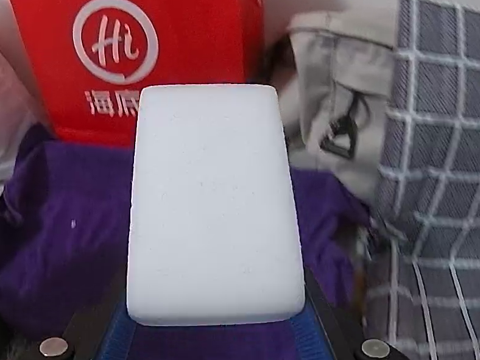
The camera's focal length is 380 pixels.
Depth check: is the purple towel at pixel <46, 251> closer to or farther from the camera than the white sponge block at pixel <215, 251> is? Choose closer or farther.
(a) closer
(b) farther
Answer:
b
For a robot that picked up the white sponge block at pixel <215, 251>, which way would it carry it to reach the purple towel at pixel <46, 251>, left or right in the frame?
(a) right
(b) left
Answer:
b
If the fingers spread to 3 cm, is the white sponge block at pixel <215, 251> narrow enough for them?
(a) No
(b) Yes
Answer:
a
